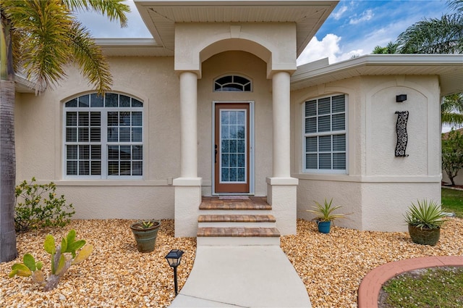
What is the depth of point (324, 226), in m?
5.102
